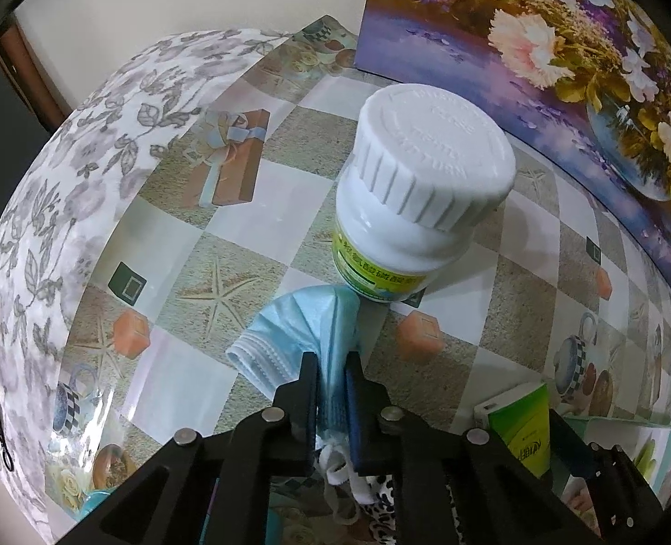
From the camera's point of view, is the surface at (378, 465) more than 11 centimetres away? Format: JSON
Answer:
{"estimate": false}
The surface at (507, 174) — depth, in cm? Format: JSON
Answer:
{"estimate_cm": 6.6}
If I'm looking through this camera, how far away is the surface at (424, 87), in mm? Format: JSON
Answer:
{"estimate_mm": 77}
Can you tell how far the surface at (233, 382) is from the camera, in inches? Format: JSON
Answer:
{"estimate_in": 5.5}
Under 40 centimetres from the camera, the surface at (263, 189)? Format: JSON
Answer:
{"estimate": true}
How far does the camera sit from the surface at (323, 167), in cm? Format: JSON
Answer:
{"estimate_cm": 18.8}
